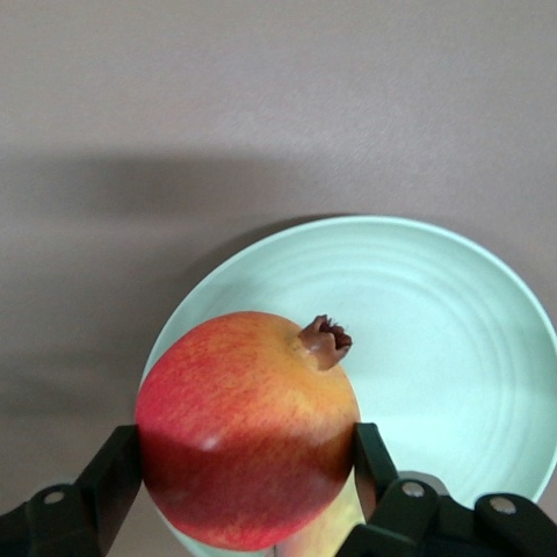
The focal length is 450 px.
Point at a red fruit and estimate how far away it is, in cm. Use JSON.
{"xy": [247, 427], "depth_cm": 12.9}
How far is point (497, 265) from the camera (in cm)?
23.1
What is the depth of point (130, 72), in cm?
21.6
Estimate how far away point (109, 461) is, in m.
0.131
